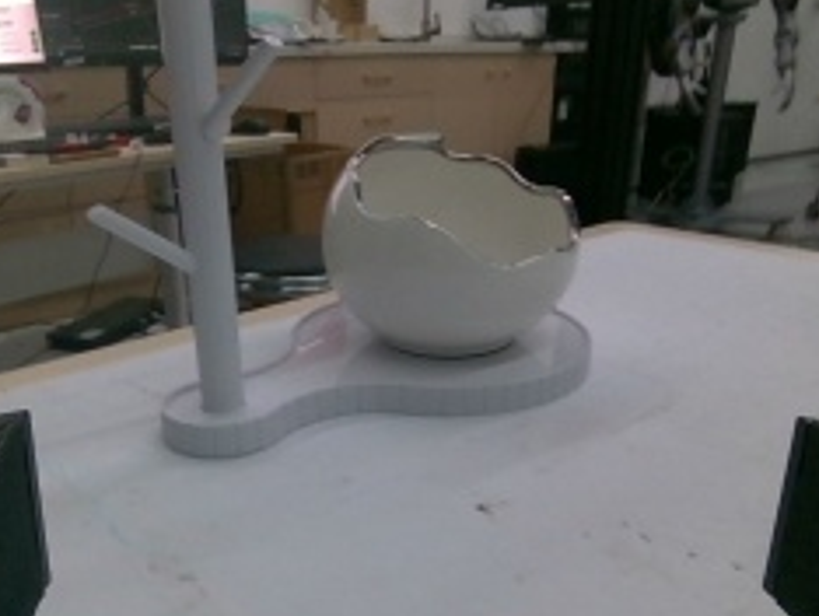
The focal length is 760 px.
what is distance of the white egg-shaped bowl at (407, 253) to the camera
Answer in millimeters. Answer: 356 millimetres
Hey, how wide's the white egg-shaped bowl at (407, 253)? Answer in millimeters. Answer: 125 millimetres
